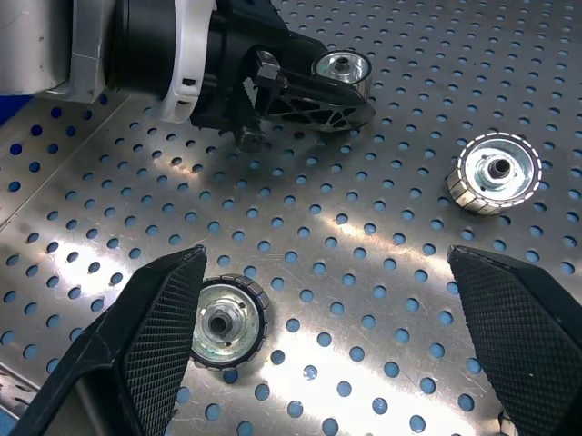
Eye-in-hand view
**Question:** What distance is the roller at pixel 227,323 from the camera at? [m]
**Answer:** 0.152

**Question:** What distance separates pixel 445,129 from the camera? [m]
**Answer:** 0.222

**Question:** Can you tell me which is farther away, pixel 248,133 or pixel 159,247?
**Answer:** pixel 159,247

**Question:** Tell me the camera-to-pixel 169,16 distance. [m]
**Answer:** 0.136

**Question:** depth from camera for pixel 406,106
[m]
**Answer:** 0.233

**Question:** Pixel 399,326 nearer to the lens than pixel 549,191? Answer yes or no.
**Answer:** Yes

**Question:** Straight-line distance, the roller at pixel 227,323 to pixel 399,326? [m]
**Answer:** 0.079

